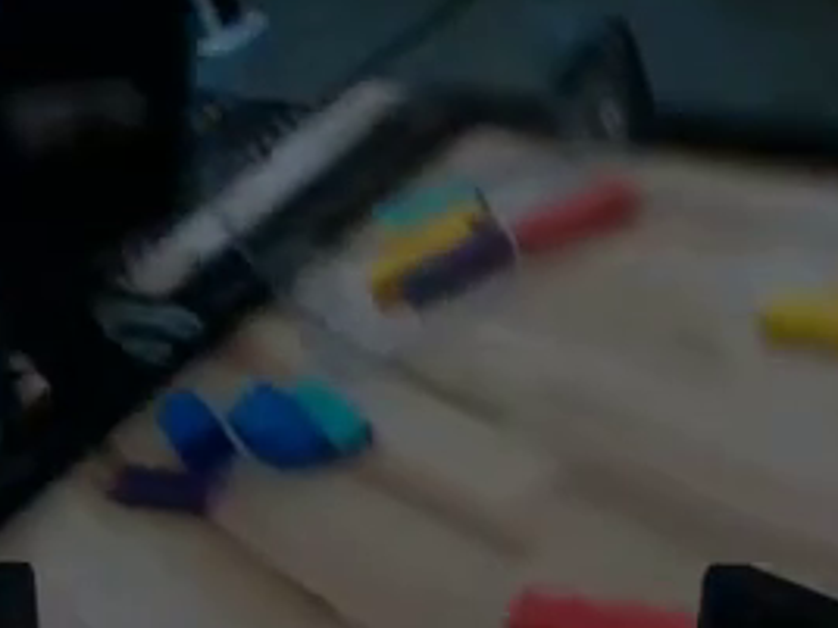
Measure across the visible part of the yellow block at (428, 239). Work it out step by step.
True size ≈ 9.1 cm
Edges: (373, 290), (466, 206)
Size in the image = √((466 - 373)² + (290 - 206)²) = 125 px
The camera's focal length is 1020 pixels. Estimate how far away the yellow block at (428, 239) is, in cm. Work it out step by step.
Distance = focal length × true size / size in the image = 1020 × 9.1 / 125 = 74.3 cm
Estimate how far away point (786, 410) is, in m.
0.48
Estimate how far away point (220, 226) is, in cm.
85.1
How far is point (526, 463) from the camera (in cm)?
52.6
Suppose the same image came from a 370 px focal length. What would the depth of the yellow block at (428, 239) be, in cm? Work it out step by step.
Distance = focal length × true size / size in the image = 370 × 9.1 / 125 = 26.9 cm
